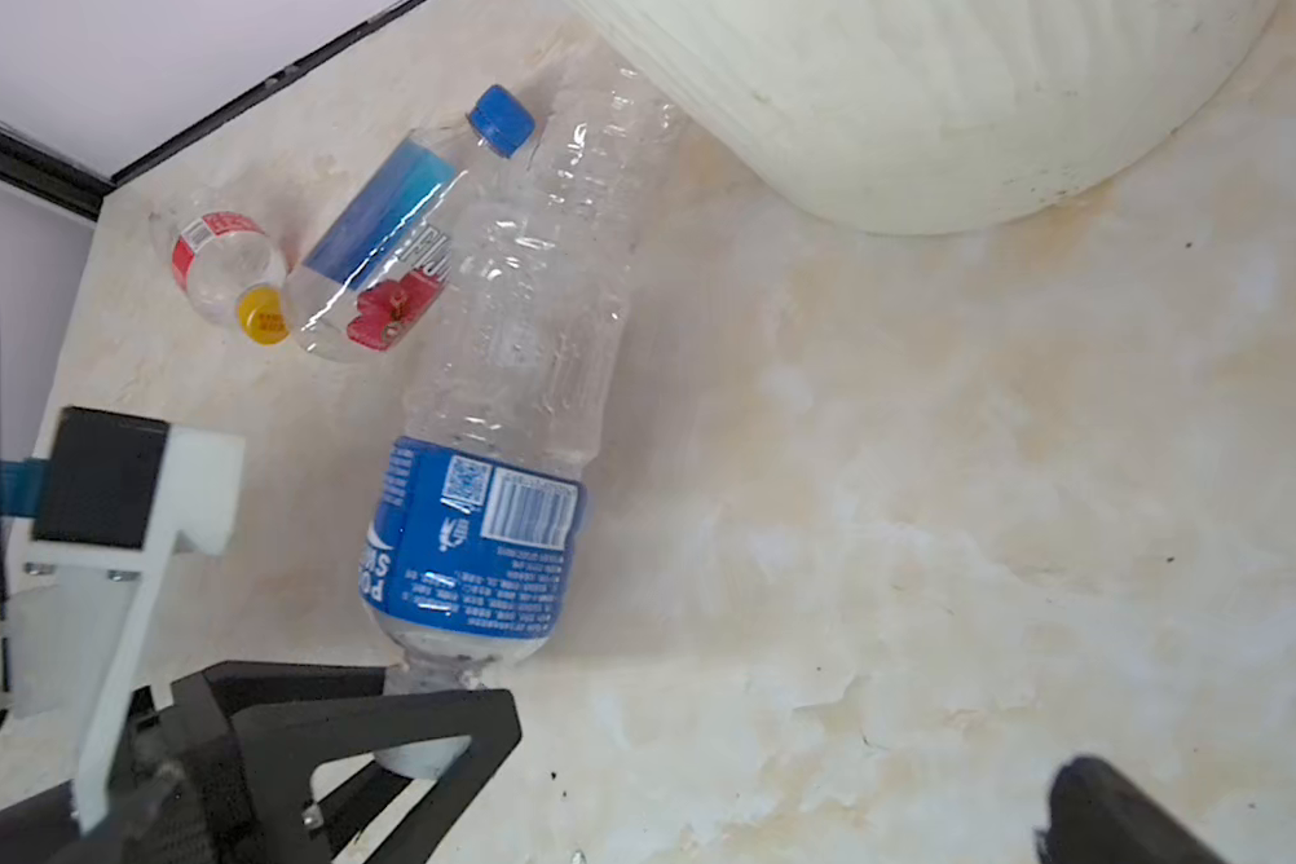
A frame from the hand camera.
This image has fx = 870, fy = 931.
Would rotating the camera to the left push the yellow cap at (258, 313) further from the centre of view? No
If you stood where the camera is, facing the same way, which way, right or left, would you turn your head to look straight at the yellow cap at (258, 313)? Left
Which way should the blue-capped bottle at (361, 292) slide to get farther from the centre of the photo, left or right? Left
